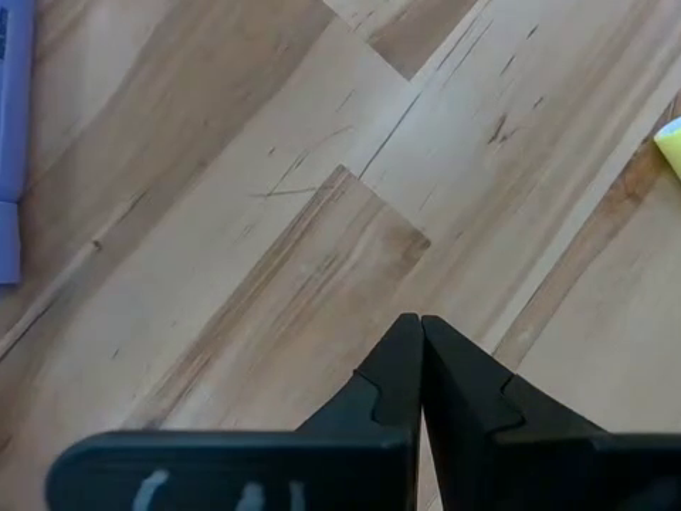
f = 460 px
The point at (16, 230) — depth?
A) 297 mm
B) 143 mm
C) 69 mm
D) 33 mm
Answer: B
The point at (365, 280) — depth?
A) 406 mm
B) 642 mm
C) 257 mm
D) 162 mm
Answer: D
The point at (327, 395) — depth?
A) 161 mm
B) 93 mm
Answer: A
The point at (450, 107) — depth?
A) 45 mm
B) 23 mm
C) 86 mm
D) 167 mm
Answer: D
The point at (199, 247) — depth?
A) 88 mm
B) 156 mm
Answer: B
